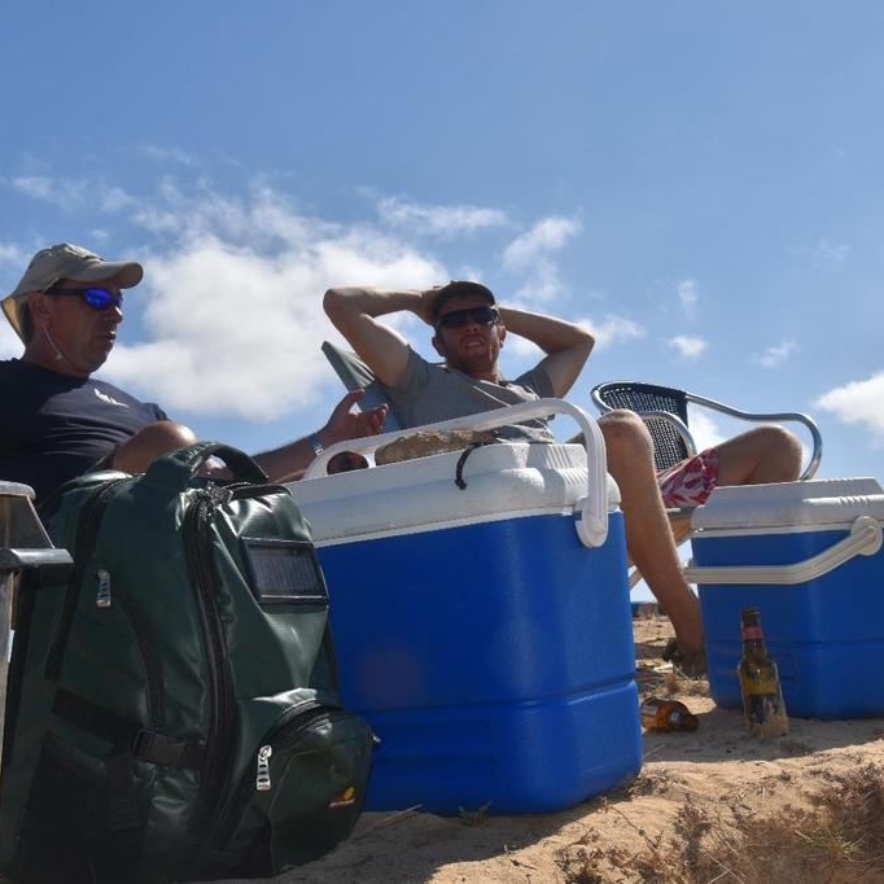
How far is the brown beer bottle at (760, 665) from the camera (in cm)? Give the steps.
Opposite edges: (744, 609), (771, 737)
True size ≈ 35.4 cm
Apparent size = √((771 − 744)² + (737 − 609)²) = 131 px
Focal length ≈ 1160 px
Depth = focal length × true size / apparent size = 1160 × 35.4 / 131 = 313.5 cm
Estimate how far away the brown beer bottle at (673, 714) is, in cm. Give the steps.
Opposite edges: (640, 717), (697, 717)
True size ≈ 15.9 cm
Apparent size = 697 − 640 = 57 px
Depth = focal length × true size / apparent size = 1160 × 15.9 / 57 = 323.6 cm
